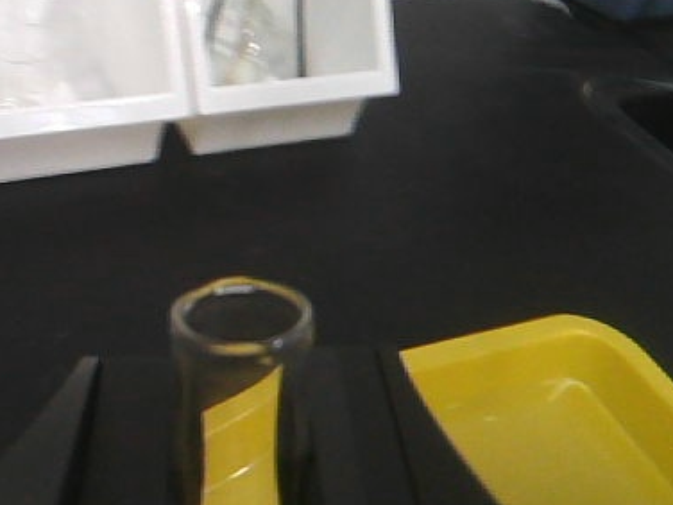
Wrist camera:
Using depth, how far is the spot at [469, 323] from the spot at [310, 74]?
25.6 cm

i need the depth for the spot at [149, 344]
48.5 cm

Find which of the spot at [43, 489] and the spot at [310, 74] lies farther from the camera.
the spot at [310, 74]

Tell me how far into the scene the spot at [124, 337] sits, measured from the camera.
48.5 cm

